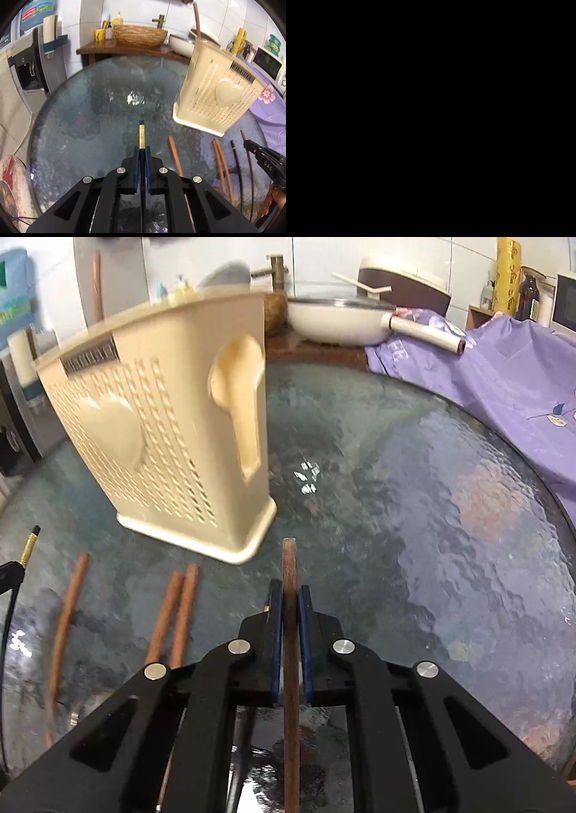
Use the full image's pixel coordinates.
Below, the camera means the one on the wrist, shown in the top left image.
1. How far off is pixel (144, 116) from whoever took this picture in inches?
8.3 inches
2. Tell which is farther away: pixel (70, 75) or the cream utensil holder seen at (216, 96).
Pixel (70, 75)
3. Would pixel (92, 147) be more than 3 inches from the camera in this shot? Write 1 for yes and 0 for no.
1
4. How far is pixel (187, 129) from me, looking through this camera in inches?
8.0 inches
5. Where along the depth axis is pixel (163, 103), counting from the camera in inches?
9.7 inches
